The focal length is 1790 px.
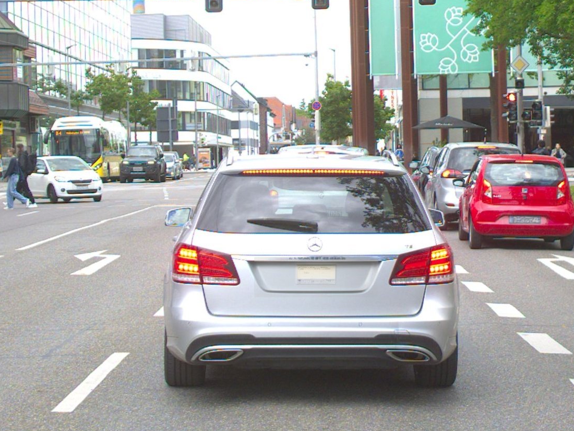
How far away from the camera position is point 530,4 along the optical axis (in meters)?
40.0

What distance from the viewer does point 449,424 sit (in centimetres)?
993

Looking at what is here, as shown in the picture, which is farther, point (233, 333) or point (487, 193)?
point (487, 193)

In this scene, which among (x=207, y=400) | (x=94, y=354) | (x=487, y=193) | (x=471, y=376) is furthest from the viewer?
(x=487, y=193)

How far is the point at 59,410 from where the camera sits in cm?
1031

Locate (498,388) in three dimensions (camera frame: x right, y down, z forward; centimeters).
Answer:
(134, 109, 1133)

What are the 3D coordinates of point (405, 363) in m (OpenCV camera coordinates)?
(0.68, 0.84, 10.28)

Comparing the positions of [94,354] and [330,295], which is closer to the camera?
[330,295]

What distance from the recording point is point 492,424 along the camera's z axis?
992cm

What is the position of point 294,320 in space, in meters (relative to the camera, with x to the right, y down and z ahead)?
(0.04, 0.59, 10.20)

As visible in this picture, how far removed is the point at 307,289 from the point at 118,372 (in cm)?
236

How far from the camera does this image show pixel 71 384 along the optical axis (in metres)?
11.3

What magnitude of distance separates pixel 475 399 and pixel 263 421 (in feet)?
5.09

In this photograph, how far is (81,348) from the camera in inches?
530

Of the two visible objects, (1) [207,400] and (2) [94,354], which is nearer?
(1) [207,400]

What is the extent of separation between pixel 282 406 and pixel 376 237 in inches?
44.4

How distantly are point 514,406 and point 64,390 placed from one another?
2.77 meters

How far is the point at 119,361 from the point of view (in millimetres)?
12770

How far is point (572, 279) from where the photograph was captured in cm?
2107

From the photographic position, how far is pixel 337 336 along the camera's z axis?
10.1 m

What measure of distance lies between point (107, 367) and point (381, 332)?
9.48 ft

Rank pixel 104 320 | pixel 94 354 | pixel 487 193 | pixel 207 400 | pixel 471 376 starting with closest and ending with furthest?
pixel 207 400 → pixel 471 376 → pixel 94 354 → pixel 104 320 → pixel 487 193

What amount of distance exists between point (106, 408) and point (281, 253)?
137 centimetres
